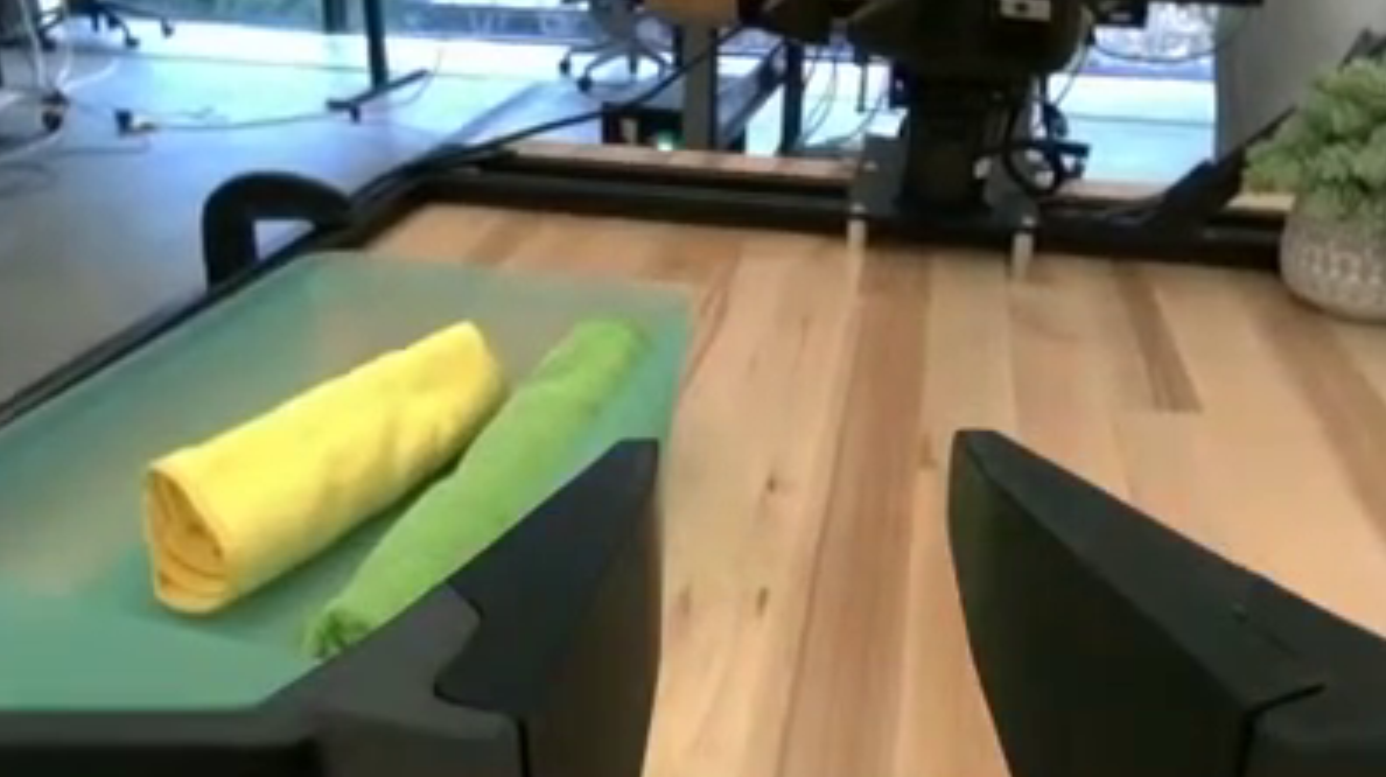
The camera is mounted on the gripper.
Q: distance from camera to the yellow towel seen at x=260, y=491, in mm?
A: 379 mm
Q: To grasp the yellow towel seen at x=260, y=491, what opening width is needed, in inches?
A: 1.9 in
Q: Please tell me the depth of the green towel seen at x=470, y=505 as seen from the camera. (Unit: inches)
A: 14.0 in
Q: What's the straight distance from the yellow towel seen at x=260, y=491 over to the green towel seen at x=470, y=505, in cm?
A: 7.9 cm
